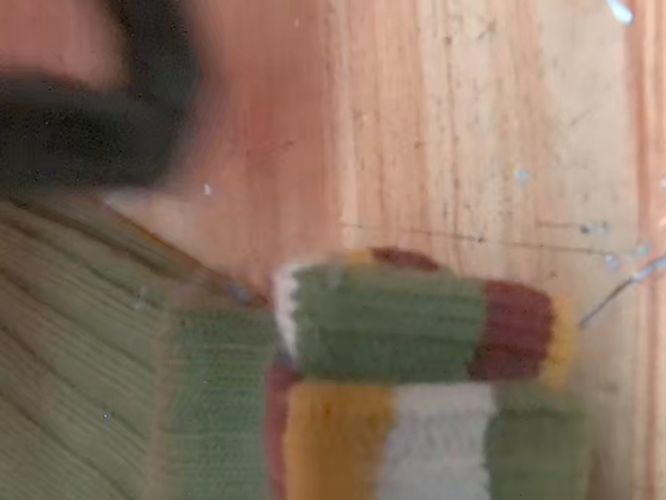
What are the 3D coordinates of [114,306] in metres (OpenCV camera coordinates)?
(-0.044, 0.012, 0.143)

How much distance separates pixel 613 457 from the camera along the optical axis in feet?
0.285

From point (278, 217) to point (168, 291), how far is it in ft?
0.093

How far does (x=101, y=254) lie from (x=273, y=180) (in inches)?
1.75

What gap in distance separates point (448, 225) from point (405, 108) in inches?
0.81

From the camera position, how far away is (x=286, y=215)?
126mm

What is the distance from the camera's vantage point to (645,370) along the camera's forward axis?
8.5cm

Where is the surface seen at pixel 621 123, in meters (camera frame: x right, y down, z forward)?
(0.041, -0.017, 0.091)

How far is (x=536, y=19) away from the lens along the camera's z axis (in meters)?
0.099

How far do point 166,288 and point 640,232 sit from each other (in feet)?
0.301

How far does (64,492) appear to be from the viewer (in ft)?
0.487

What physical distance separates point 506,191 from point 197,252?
0.221ft

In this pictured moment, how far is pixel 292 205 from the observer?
126 millimetres

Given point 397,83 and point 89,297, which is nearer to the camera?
point 397,83

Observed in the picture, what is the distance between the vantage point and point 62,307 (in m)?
0.150

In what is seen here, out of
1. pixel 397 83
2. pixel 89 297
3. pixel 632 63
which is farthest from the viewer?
pixel 89 297

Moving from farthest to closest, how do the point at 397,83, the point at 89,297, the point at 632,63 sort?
the point at 89,297
the point at 397,83
the point at 632,63

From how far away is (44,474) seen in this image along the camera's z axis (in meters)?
0.152

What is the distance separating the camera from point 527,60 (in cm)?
10.0

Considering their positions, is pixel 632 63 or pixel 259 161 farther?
pixel 259 161

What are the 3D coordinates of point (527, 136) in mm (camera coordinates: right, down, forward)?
(30, -16, 99)

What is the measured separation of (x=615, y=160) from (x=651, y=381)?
1.18 inches
